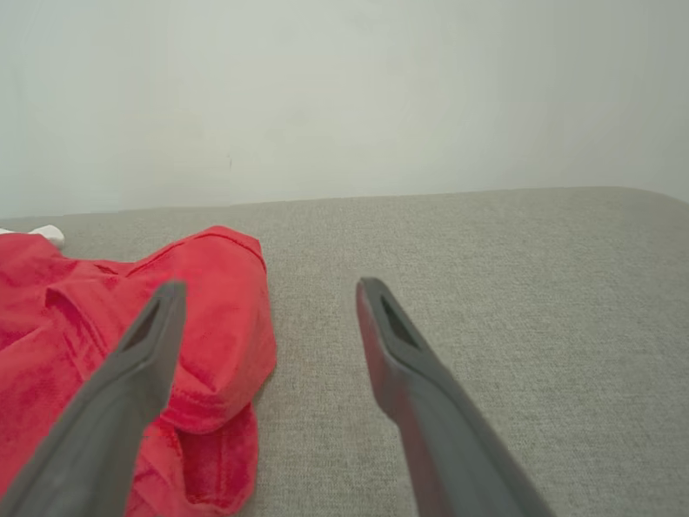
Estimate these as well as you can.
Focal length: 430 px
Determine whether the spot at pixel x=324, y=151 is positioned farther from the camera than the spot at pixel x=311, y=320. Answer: yes
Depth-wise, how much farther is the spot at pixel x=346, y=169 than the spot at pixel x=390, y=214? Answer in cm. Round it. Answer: 20
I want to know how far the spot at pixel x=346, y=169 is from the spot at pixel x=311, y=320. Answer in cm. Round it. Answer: 38
